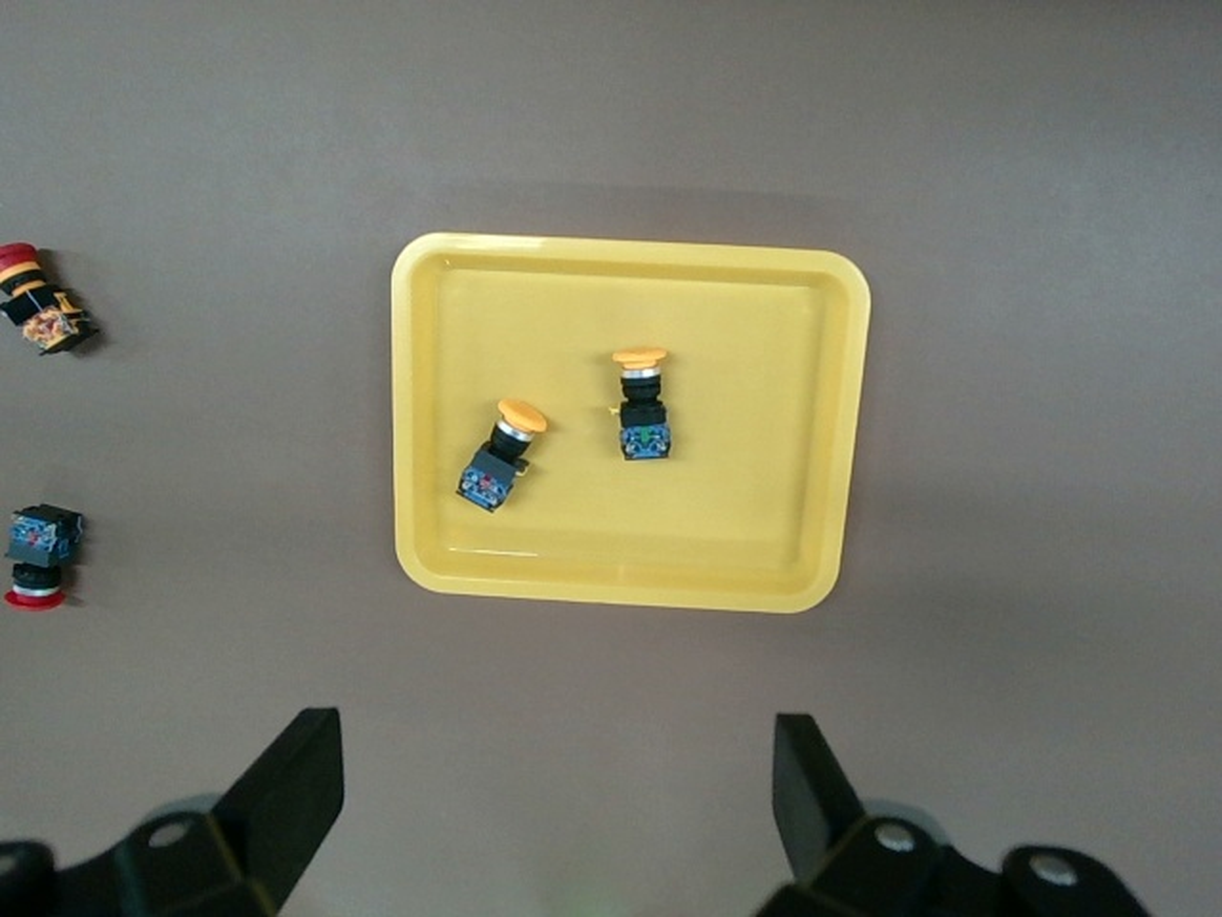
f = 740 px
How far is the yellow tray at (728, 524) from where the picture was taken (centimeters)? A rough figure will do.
57 centimeters.
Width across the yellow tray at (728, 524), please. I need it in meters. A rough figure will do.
0.33 meters.
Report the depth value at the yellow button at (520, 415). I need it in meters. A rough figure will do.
0.53 meters.
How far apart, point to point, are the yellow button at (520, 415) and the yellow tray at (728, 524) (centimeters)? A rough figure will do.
18 centimeters.
